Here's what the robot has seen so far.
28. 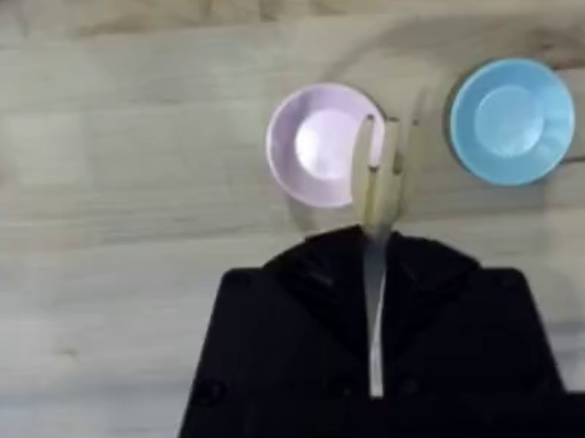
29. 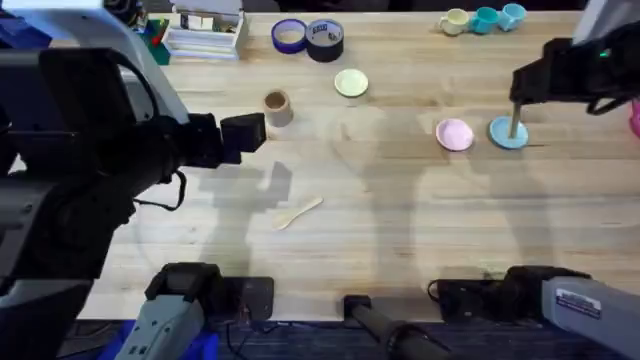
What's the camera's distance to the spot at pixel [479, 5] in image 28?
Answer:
12.7 in
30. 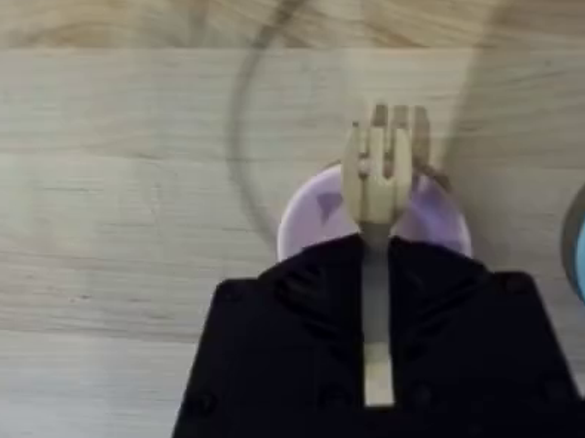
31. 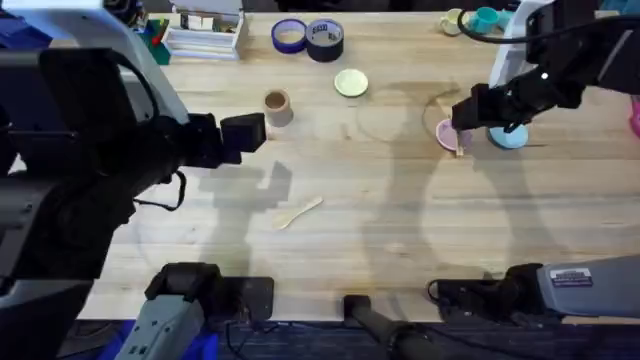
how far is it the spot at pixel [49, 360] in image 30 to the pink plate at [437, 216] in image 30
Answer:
8.3 in
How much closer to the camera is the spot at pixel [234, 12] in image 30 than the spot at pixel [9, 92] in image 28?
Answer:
6.6 in
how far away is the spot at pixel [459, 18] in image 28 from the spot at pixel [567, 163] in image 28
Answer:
4.7 in
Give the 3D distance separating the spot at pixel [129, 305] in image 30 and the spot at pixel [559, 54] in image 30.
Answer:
8.6 in
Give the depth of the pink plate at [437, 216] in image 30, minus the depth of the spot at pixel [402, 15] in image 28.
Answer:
-5.0 in
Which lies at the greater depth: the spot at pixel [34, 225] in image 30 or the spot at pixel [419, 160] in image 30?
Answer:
the spot at pixel [34, 225] in image 30
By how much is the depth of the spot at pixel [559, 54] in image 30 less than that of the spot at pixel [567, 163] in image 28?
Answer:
5.9 in
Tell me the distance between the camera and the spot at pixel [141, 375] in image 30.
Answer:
11.2 in
